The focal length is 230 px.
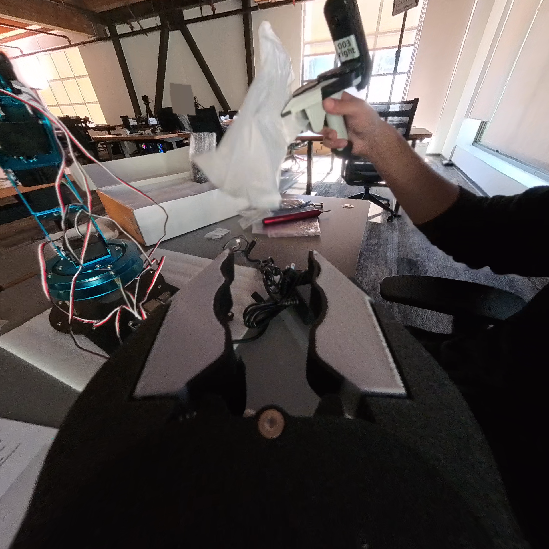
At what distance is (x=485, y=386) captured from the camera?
25.8cm

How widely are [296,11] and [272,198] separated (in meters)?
6.98

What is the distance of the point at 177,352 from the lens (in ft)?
0.24

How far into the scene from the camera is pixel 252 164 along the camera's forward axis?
325 millimetres

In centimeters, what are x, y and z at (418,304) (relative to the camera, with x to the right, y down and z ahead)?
(25.5, 5.4, 40.9)

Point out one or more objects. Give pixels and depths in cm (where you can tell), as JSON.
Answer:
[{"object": "red screwdriver", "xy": [292, 217], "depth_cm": 61.7}, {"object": "blue robot arm kit", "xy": [89, 267], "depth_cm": 31.2}, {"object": "long white box", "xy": [190, 205], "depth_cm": 56.0}, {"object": "coiled black cable", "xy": [261, 312]}, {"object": "desk", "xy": [341, 234], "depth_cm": 55.2}]

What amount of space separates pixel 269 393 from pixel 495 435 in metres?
0.23

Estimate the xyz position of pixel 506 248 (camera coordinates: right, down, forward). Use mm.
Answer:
(348, -38, 346)

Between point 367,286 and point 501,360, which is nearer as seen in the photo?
point 501,360

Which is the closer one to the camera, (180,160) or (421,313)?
(180,160)

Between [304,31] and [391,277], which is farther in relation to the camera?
[304,31]

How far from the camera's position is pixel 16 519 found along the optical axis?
17.4 centimetres

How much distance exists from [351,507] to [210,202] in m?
0.63

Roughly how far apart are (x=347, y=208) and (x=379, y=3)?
20.870 feet

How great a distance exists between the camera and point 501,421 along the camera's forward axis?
23.1cm

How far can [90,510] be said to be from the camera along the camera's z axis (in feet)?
0.13

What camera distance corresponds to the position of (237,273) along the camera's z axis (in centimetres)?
42.6

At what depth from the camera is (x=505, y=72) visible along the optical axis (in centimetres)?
303.3
